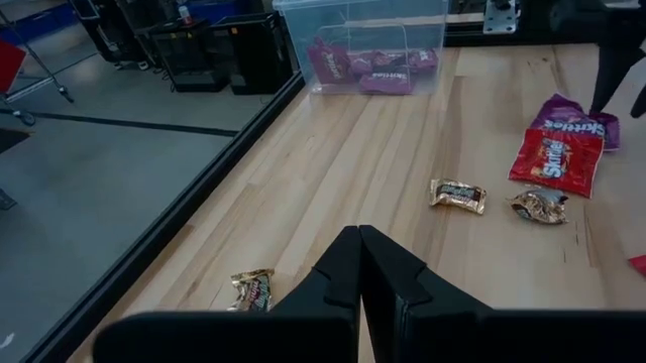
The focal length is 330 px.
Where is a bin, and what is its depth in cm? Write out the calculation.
Position in the image: (368, 41)
Edge pixels: (294, 47), (441, 47)
Span in pixels = 441 − 294 = 147 px
True span ≈ 21.6 cm
Depth = focal length × true span / span in pixels = 330 × 21.6 / 147 = 48.5 cm
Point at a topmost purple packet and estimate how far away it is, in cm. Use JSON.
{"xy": [561, 116], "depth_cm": 36.7}
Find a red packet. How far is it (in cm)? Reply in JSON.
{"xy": [559, 155], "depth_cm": 32.8}
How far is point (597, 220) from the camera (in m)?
0.280
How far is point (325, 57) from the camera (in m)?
0.501
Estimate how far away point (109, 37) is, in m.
3.494
